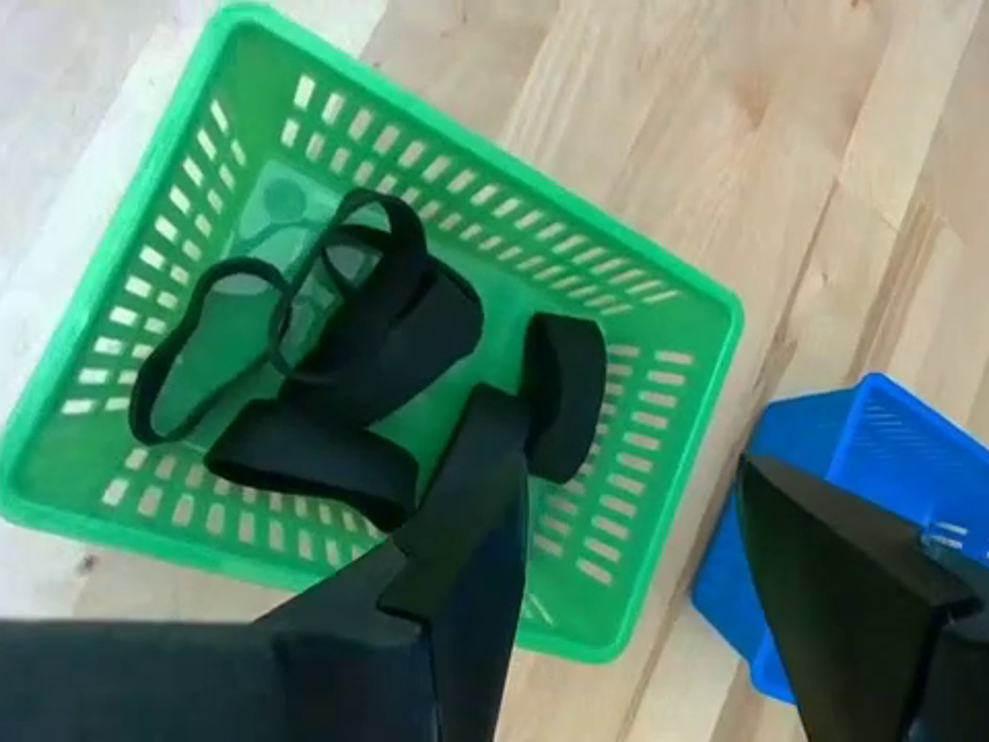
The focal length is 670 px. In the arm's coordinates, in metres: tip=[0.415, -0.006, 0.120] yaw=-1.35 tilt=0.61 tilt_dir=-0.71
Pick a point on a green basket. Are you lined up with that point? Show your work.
Green basket: at (104, 392)
Where the gripper would land if it went straight down: (439, 441)
Offset right in the picture ≈ -0.082 m
Offset up in the picture ≈ 0.016 m
Picture right, in the arm's axes = (cos(yaw), sin(yaw)) = (cos(-1.35), sin(-1.35)) = (0.219, -0.976)
Picture up, in the arm's axes = (-sin(yaw), cos(yaw)) = (0.976, 0.219)
Move = offset right * picture right + offset up * picture up = -0.082 * (0.219, -0.976) + 0.016 * (0.976, 0.219) = (-0.002, 0.084) m
New position = tip + move = (0.415, -0.006) + (-0.002, 0.084) = (0.413, 0.078) m
Distance to move = sqrt((-0.002)^2 + 0.084^2) = 0.084 m
Lined up (within 0.02 m)? 0.084 >= 0.02, so no
